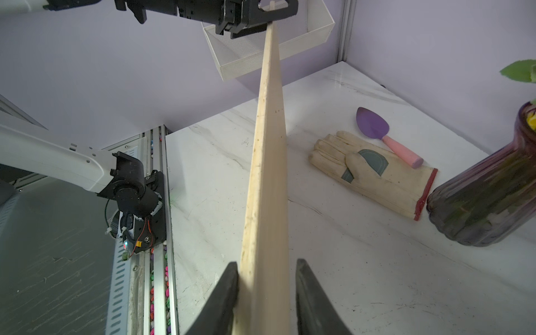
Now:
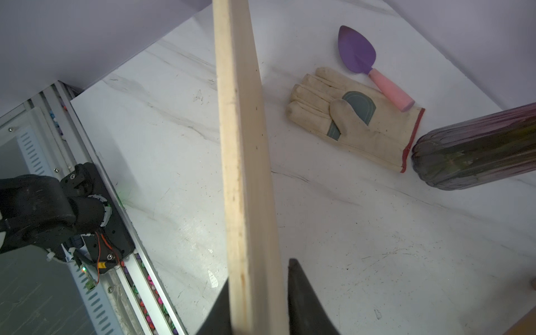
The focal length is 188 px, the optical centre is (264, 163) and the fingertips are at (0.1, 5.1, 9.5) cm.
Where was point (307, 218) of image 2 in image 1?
[315, 246]
